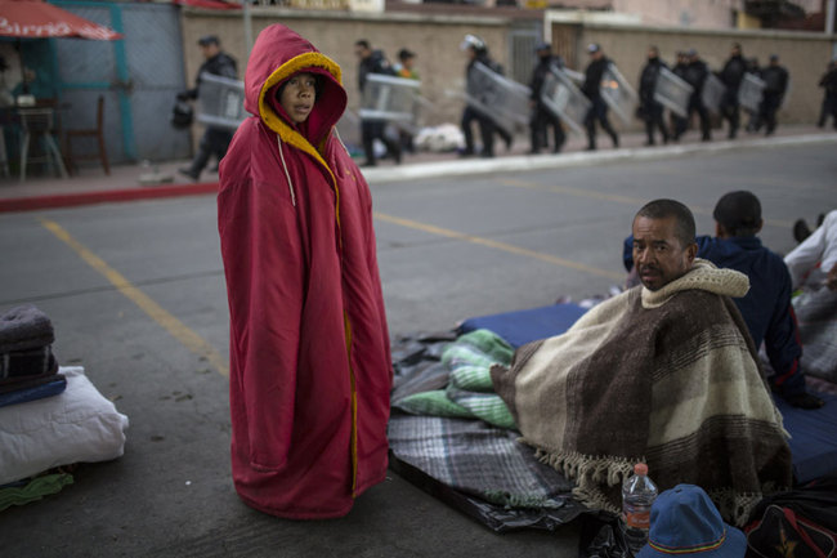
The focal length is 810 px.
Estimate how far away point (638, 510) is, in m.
2.699
